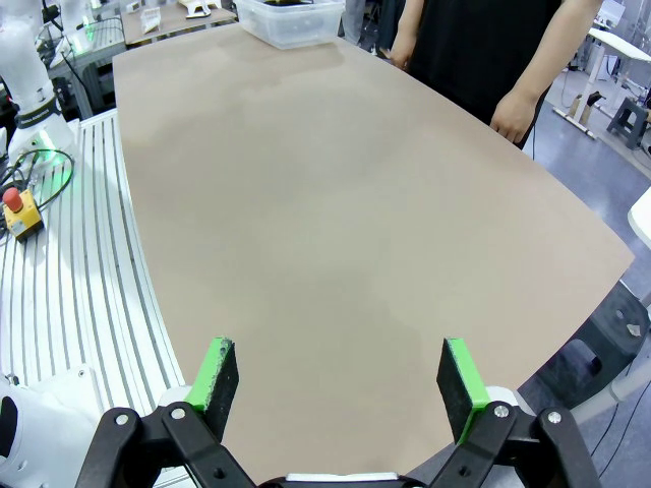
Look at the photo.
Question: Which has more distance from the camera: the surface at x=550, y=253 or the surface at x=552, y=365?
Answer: The surface at x=552, y=365

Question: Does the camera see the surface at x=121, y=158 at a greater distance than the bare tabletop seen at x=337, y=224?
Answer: Yes

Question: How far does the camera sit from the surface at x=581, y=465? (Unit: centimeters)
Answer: 6.3 centimeters

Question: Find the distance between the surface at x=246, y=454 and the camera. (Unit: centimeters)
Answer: 26.3 centimeters

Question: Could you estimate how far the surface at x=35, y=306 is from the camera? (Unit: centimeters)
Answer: 49.0 centimeters

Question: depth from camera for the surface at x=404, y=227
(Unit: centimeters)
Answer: 43.1 centimeters

